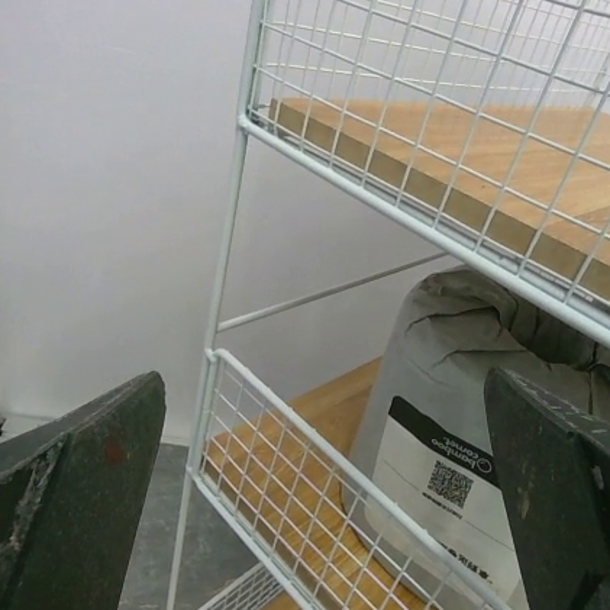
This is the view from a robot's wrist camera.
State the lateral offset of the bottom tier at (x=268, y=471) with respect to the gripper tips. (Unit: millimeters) left by 27 mm
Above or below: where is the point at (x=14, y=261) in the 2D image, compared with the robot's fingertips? above
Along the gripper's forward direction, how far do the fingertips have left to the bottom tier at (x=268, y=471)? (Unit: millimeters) ~32 mm
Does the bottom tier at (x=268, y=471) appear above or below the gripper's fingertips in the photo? below
